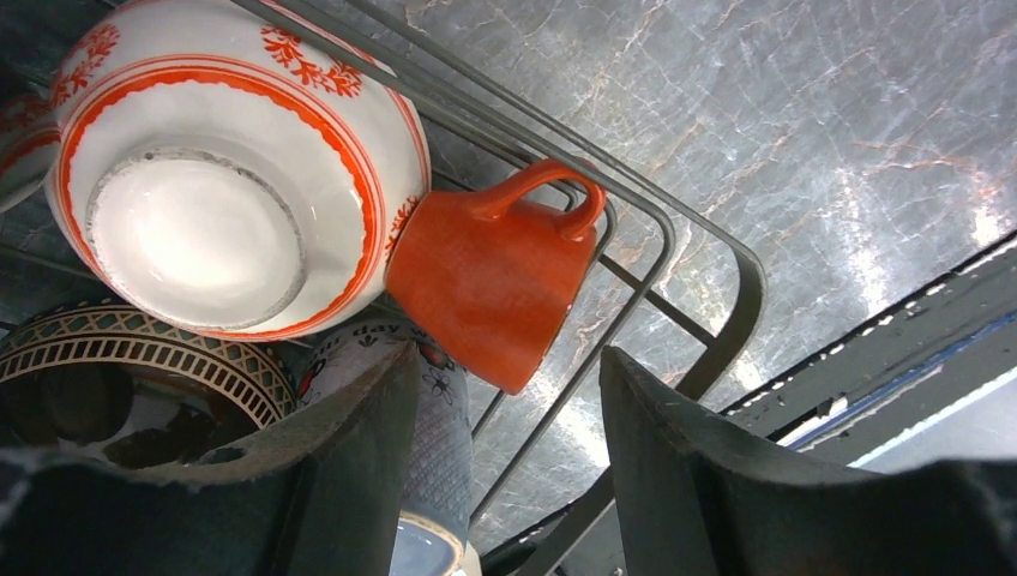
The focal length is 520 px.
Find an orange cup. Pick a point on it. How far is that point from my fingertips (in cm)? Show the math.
Where the fingertips would meet: pixel (509, 354), depth: about 14.9 cm
Orange cup: pixel (492, 252), depth: about 15.6 cm
Ahead = object depth - fingertip depth = 15.6 - 14.9 = 0.7 cm
Right of the fingertips: about -0.5 cm
Down from the fingertips: about -3.0 cm
Distance = sqrt(ahead^2 + right^2 + down^2) = sqrt(0.7^2 + (-0.5)^2 + (-3.0)^2) = 3.1 cm
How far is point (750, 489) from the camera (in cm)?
5.4
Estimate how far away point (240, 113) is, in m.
0.12
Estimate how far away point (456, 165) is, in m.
0.21
